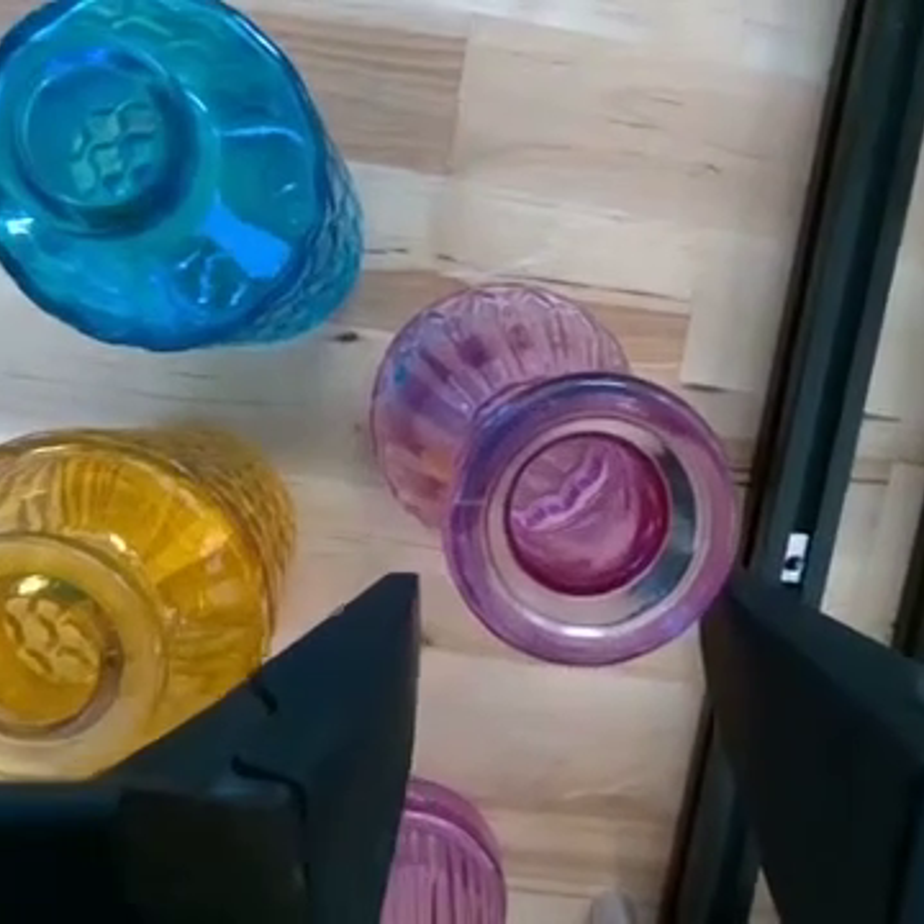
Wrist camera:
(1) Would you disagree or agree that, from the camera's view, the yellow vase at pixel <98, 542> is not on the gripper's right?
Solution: agree
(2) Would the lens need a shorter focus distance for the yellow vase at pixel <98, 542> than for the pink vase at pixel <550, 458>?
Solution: no
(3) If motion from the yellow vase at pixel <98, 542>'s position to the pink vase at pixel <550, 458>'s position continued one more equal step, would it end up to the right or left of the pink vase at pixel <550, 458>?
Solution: right
